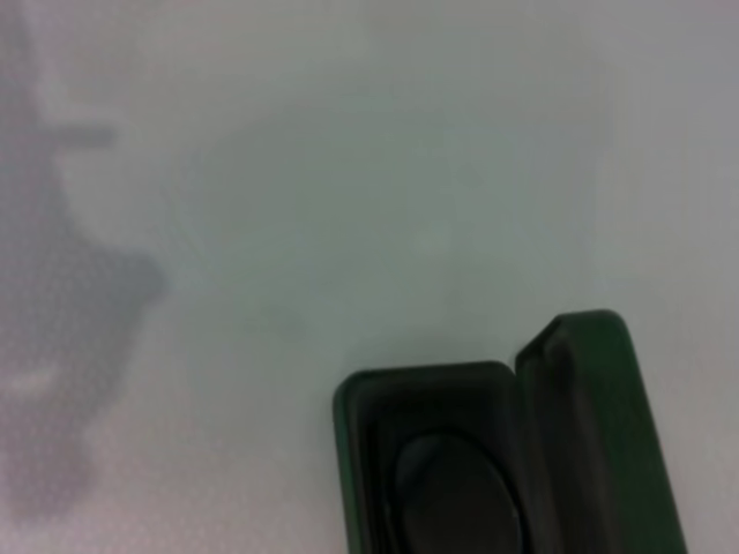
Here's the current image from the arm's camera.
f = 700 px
Is the spot at 570,125 set back farther from the camera than the spot at 721,20? Answer: no
Depth estimate for the spot at 494,36, please. Answer: 35.1 cm
How far is the spot at 195,106 from me, looking through this camera? Answer: 28.5 cm
Check: the spot at 622,302 nearer than 80 cm to camera? Answer: yes
does the spot at 501,231 sit further than 20 cm away from the lens Answer: yes
Could you estimate how far the spot at 475,111 is from the camera? Answer: 33.0 cm
So how far is the spot at 195,106 from the spot at 475,111? Answer: 12.8 cm
